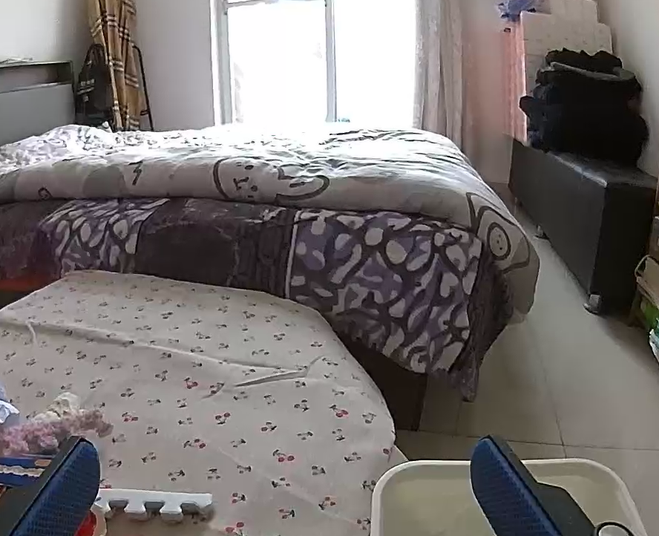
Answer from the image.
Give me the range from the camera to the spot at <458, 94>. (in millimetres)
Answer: 2280
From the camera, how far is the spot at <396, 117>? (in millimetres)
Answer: 2569
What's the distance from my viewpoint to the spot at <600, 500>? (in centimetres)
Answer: 31.1
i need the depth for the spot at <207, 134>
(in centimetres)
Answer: 172.3
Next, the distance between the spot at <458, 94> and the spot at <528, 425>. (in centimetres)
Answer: 198.2
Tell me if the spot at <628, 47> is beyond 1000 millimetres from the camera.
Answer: yes
